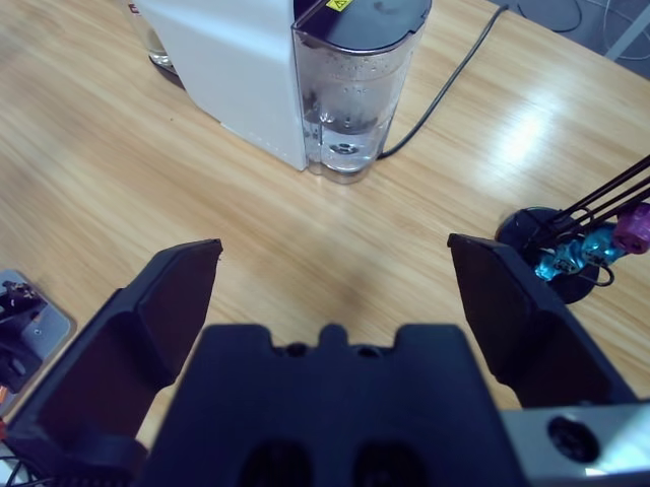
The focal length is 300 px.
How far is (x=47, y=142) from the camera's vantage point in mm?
367

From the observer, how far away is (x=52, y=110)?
0.382 meters

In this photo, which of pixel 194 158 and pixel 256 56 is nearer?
pixel 256 56

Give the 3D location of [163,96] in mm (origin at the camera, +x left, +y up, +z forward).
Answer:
(222, 210, 391)

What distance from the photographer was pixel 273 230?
33.6cm

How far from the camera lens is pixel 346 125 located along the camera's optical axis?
0.870ft

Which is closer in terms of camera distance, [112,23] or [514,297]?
[514,297]

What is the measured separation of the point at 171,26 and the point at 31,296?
0.292 m

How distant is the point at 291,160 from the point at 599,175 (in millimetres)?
377

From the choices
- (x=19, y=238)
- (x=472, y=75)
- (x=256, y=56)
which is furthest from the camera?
(x=472, y=75)

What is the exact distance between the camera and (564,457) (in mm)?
43

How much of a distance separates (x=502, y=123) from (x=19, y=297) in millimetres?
566

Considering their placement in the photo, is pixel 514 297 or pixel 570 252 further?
pixel 570 252

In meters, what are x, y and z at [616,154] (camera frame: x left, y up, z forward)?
(-0.364, 0.131, 0.377)

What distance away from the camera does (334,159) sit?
316 millimetres

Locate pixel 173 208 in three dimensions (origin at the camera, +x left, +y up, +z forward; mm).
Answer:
(181, 55, 342)

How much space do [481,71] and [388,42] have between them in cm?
29.8

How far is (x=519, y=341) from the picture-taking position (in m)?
0.080

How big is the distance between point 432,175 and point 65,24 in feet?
1.936

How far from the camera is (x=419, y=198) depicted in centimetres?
35.2

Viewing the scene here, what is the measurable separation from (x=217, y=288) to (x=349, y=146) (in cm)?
19.7

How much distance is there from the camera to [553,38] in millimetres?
439

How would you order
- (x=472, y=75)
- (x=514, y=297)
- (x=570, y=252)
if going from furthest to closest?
(x=472, y=75) > (x=570, y=252) > (x=514, y=297)
